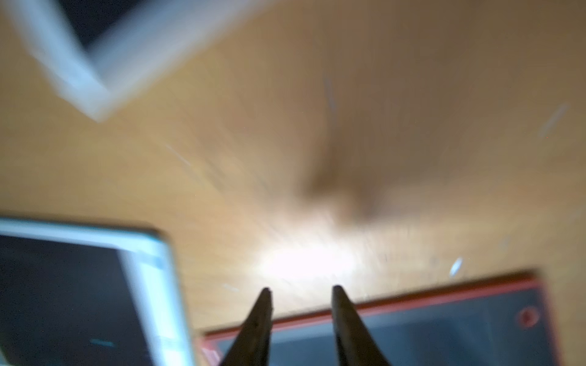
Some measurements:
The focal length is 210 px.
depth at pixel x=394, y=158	102 millimeters.
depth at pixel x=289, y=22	97 millimeters.
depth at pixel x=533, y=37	82 millimeters.
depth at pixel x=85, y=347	195 millimeters.
